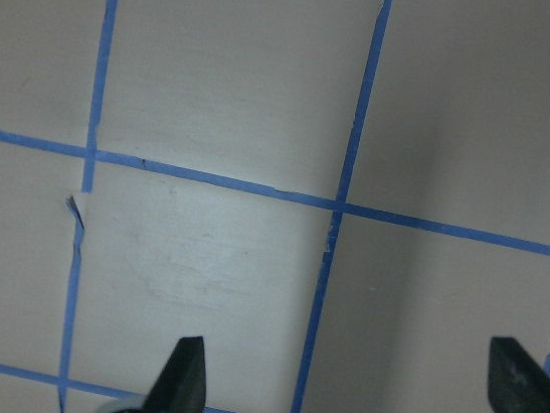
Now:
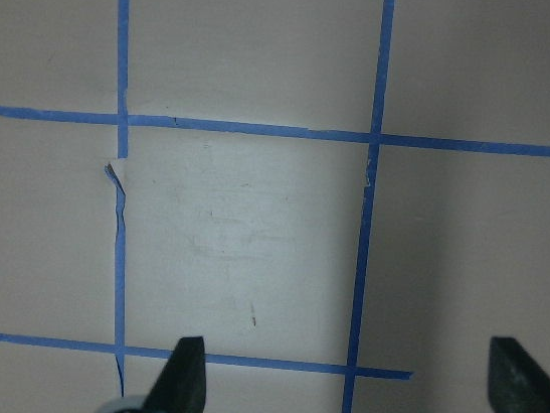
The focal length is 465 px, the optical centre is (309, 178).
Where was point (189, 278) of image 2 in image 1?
[139, 319]
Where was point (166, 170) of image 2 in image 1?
[129, 211]
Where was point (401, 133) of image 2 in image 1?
[366, 204]
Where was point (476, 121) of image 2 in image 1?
[439, 202]
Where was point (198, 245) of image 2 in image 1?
[152, 288]
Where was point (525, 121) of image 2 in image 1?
[487, 208]
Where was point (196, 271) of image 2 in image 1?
[147, 313]
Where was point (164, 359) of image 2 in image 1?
[104, 395]
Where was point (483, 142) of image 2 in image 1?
[444, 223]
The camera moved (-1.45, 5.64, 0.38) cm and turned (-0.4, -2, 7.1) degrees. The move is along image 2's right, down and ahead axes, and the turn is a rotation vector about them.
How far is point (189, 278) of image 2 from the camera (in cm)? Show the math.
In image 1: (139, 319)
Lens distortion: small
With the camera's turn undone = (139, 319) rotated by (0.4, 2, -7.1) degrees = (176, 333)
Parallax in y = 333 - 278 = 55 px
Pixels from centre = 333 - 178 = 155 px
Depth = (focal length * move down - pixels from centre * move ahead) / parallax = (465 * 5.64 - 155 * 0.38) / 55 = (2622.6 - 58.9) / 55 = 2563.7 / 55 = 46.6 cm
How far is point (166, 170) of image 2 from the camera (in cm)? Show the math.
In image 1: (129, 211)
Lens distortion: small
With the camera's turn undone = (129, 211) rotated by (0.4, 2, -7.1) degrees = (153, 228)
Parallax in y = 228 - 170 = 58 px
Pixels from centre = 228 - 178 = 50 px
Depth = (focal length * move down - pixels from centre * move ahead) / parallax = (465 * 5.64 - 50 * 0.38) / 58 = (2622.6 - 19) / 58 = 2603.6 / 58 = 44.9 cm
